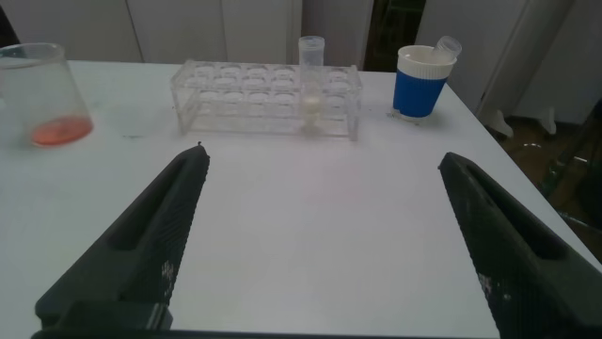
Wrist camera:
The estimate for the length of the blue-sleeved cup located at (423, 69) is 4 inches.
